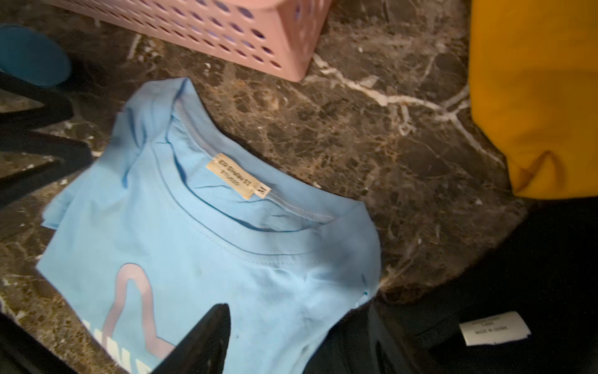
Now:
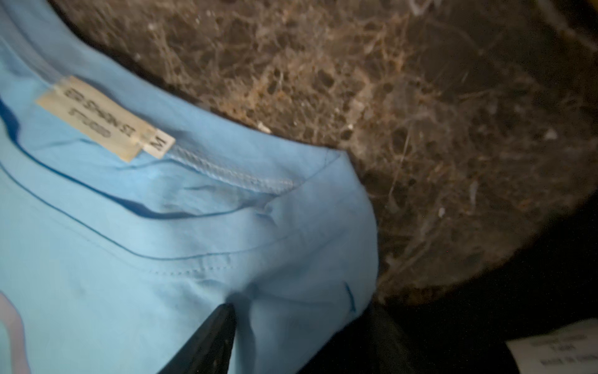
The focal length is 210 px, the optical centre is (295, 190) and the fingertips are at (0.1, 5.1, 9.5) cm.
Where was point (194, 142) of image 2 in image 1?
[279, 190]
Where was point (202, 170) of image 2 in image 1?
[282, 206]
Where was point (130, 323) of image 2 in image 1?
[227, 292]
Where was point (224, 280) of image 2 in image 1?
[289, 270]
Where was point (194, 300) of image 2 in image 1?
[271, 281]
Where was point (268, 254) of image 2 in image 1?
[317, 256]
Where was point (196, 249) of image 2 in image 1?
[276, 250]
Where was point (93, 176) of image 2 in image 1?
[223, 205]
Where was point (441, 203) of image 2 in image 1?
[419, 235]
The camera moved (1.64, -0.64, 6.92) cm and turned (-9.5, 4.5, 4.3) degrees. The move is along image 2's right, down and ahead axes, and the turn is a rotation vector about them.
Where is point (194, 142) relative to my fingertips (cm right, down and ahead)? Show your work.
Match in image 1: (279, 190)
Lens distortion: small
Without the rotation = (279, 190) rotated by (9.5, -4.5, -4.3) degrees = (261, 157)
Parallax in x = 261 - 194 = 67 px
Pixels from centre = 261 - 295 = -34 px
Depth = (focal length · move right - pixels from centre · move ahead) / parallax = (210 · 1.64 - (-34) · 6.92) / 67 = (344.4 - (-235.28)) / 67 = 579.68 / 67 = 8.7 cm
Right of the camera = (x - centre x) · depth / focal length = (194 - 295) · 8.7 / 210 = -4.2 cm
Down from the camera = (y - centre y) · depth / focal length = (142 - 190) · 8.7 / 210 = -2.0 cm
Offset = (right, down, depth) - fingertips = (-4.2, -2.0, 8.7) - (0.1, 5.1, 9.5) = (-4.3, -7.1, -0.8) cm
Between the fingers? no
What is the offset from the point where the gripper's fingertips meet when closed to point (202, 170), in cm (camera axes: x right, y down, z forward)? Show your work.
Match in image 1: (282, 206)
Lens distortion: small
Without the rotation = (282, 206) rotated by (9.5, -4.5, -4.3) degrees = (265, 173)
Parallax in x = 265 - 202 = 63 px
Pixels from centre = 265 - 295 = -30 px
Depth = (focal length · move right - pixels from centre · move ahead) / parallax = (210 · 1.64 - (-30) · 6.92) / 63 = (344.4 - (-207.6)) / 63 = 552 / 63 = 8.8 cm
Right of the camera = (x - centre x) · depth / focal length = (202 - 295) · 8.8 / 210 = -3.9 cm
Down from the camera = (y - centre y) · depth / focal length = (170 - 190) · 8.8 / 210 = -0.8 cm
Offset = (right, down, depth) - fingertips = (-3.9, -0.8, 8.8) - (0.1, 5.1, 9.5) = (-4.0, -5.9, -0.7) cm
Between the fingers? no
